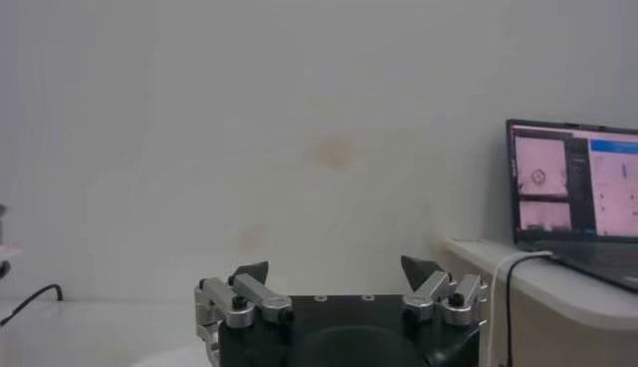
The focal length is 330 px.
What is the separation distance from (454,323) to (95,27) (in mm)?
772

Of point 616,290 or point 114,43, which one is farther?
point 114,43

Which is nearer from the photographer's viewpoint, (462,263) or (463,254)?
(463,254)

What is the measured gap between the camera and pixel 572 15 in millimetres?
697

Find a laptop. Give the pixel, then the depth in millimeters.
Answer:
[574,194], 659 millimeters

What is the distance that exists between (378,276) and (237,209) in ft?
1.060

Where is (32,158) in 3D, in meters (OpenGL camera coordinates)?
(-0.558, 0.061, -0.627)

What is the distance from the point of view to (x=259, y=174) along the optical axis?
65.5 cm

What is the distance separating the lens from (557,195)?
2.144 feet

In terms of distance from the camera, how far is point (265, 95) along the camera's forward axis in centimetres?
64.6

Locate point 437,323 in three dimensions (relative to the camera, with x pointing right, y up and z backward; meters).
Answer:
(0.052, -0.060, -0.147)

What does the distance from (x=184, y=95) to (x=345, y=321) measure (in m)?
0.610

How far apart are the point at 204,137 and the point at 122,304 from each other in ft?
1.182

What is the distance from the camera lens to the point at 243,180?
653 millimetres

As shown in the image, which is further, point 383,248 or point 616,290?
point 383,248

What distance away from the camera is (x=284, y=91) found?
64.9cm

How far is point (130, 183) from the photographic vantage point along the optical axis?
0.639 m

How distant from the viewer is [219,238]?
2.152 feet
